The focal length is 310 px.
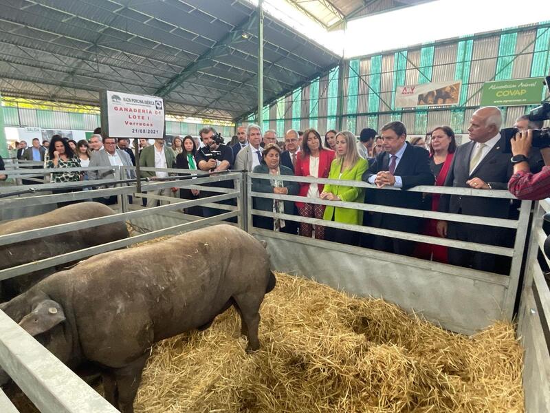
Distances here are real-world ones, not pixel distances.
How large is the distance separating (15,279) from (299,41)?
18.9m

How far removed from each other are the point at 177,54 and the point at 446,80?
15821 millimetres

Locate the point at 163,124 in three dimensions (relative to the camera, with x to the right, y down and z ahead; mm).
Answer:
(-1069, -779, 2943)

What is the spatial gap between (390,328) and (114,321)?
7.85 feet

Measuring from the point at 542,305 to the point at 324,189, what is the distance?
92.7 inches

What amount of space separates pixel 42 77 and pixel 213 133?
18.6 meters

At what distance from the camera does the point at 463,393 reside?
6.98 feet

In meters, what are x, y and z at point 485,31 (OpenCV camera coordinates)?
(11.64, -9.67, 17.00)

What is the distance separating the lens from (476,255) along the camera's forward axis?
2859 millimetres

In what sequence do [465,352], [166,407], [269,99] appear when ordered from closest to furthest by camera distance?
[166,407]
[465,352]
[269,99]

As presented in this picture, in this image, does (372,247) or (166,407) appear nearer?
(166,407)

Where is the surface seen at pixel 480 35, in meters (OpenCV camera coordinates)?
(11.40, -9.46, 17.03)

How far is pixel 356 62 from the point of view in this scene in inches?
845

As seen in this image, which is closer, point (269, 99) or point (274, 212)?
point (274, 212)

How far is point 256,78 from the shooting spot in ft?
72.2

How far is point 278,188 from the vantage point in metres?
3.94

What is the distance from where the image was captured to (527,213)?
2443 millimetres

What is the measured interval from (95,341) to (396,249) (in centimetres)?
284

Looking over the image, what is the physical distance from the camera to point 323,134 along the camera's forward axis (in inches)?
894

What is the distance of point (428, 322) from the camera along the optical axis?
303cm

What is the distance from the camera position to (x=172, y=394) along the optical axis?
7.41ft

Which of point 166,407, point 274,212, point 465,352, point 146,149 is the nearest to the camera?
point 166,407

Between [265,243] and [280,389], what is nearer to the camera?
[280,389]
